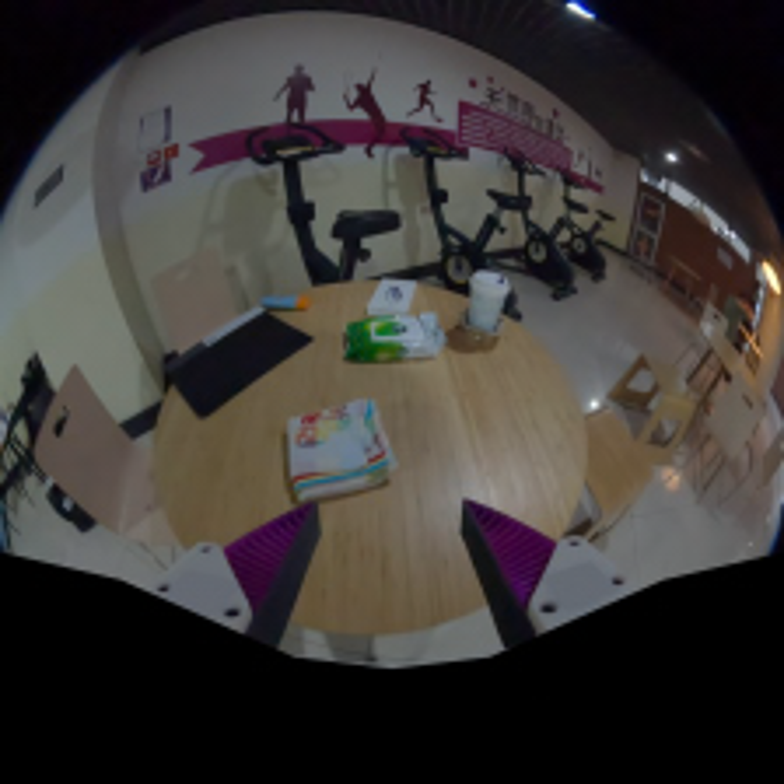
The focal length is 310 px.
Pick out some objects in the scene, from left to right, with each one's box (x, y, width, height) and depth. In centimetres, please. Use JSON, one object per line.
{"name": "wooden chair", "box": [150, 248, 88, 106], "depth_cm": 116.7}
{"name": "black folder", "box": [168, 312, 144, 104], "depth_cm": 60.8}
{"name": "black exercise bike", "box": [245, 122, 154, 165], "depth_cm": 105.6}
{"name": "green wipes package", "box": [343, 312, 101, 52], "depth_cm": 64.7}
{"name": "white card", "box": [368, 280, 48, 35], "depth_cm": 81.2}
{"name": "black exercise bike", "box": [399, 130, 126, 188], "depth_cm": 205.9}
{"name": "white paper cup", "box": [469, 270, 42, 62], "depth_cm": 62.0}
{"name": "black exercise bike", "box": [490, 147, 88, 154], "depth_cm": 280.4}
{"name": "black exercise bike", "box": [550, 172, 66, 112], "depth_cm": 340.9}
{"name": "wooden chair", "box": [570, 410, 81, 129], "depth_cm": 84.8}

